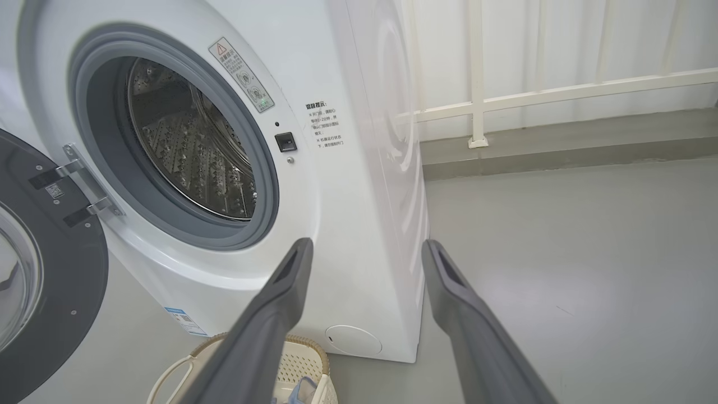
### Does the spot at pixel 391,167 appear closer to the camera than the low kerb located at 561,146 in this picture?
Yep

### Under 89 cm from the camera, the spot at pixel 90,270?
Yep

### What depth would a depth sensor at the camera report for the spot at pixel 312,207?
About 35.2 cm

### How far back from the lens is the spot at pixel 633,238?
About 60.7 cm

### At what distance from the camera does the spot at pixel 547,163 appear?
About 90.8 cm

